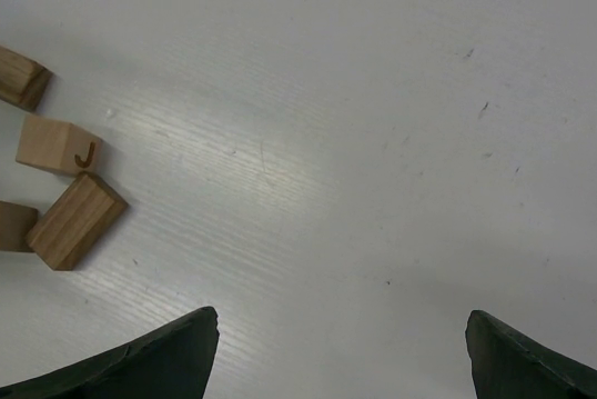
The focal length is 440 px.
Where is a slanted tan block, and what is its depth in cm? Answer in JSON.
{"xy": [12, 219], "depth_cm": 26.6}
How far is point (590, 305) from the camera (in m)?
0.262
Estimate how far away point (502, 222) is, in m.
0.267
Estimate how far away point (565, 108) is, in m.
0.266
